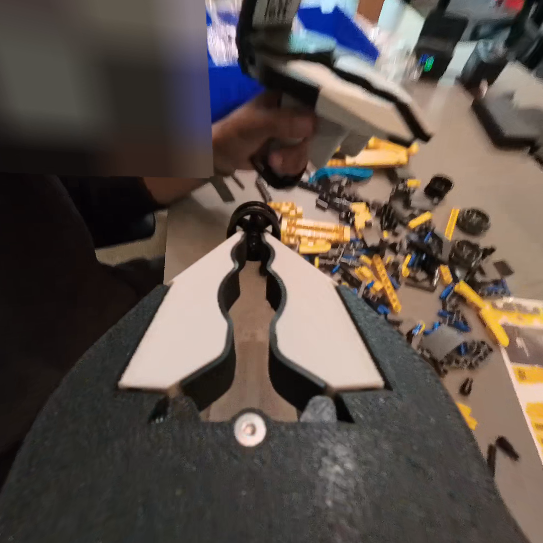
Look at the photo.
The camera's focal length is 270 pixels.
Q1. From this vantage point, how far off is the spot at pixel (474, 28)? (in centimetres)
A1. Around 240.0 cm.

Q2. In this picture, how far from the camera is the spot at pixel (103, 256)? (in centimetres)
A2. Around 70.6 cm.

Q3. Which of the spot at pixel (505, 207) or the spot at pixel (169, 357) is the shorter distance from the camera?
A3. The spot at pixel (169, 357).

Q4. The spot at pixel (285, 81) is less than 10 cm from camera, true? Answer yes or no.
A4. No.

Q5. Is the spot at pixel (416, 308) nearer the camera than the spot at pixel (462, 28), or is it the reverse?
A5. The spot at pixel (416, 308).

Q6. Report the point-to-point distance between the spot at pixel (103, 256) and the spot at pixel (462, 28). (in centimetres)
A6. Around 94.8 cm.

